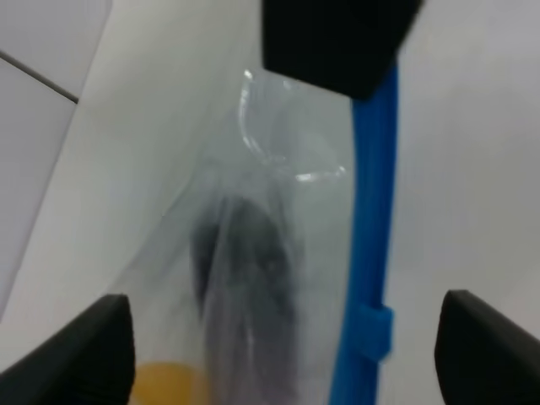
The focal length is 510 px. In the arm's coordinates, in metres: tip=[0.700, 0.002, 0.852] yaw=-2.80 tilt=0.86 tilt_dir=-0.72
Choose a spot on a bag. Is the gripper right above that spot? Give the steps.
Bag: pixel (245, 244)
Spot straight below the gripper: (395, 346)
Offset right in the image: about -0.069 m
Offset up in the image: about 0.048 m
Image right, in the arm's axes = (cos(yaw), sin(yaw)) = (cos(-2.80), sin(-2.80)) = (-0.942, -0.335)
Image up, in the arm's axes = (-sin(yaw), cos(yaw)) = (0.335, -0.942)
Move = offset right * image right + offset up * image up = -0.069 * (-0.942, -0.335) + 0.048 * (0.335, -0.942) = (0.081, -0.022) m
Goal = tip + move = (0.700, 0.002) + (0.081, -0.022) = (0.781, -0.020) m
Distance to move = sqrt(0.081^2 + (-0.022)^2) = 0.084 m
Lined up (within 0.02 m)? 0.084 >= 0.02, so no
